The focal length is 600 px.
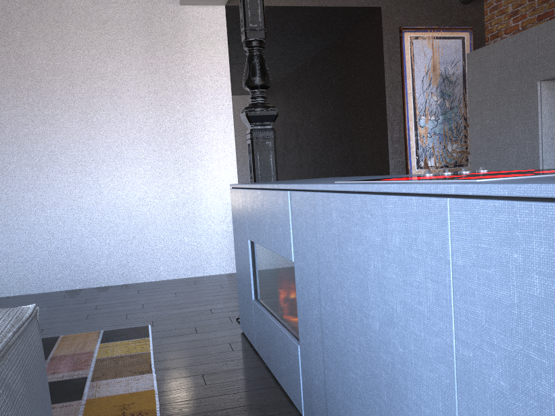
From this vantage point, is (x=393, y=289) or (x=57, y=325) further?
(x=57, y=325)

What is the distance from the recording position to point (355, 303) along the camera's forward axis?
1.47 m

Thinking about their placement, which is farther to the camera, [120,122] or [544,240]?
[120,122]

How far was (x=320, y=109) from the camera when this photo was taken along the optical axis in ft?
25.9

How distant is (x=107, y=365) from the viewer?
291 cm

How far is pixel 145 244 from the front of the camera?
5375 mm

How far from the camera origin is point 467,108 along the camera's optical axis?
19.6 ft

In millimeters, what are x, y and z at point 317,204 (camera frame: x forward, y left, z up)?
(1726, -115, 9)

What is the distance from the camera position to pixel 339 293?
1591 millimetres

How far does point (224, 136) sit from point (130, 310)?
197 cm

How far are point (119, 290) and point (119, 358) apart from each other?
212 cm

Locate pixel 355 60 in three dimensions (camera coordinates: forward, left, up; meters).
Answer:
(6.54, -0.85, 1.60)

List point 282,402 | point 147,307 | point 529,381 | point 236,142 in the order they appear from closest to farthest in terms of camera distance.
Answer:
point 529,381 < point 282,402 < point 147,307 < point 236,142

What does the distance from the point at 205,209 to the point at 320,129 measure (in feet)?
9.75

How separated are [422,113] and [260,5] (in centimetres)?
277

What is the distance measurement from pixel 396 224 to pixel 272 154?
8.07 ft

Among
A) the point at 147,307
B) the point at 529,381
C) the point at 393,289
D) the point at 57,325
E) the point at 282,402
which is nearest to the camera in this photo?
the point at 529,381

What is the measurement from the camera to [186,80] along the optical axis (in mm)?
5403

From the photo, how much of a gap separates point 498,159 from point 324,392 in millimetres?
3491

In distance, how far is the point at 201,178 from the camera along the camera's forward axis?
215 inches

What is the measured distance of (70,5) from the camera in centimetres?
517

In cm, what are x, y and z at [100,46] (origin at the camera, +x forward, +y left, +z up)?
(523, 151, 138)

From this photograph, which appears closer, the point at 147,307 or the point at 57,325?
the point at 57,325
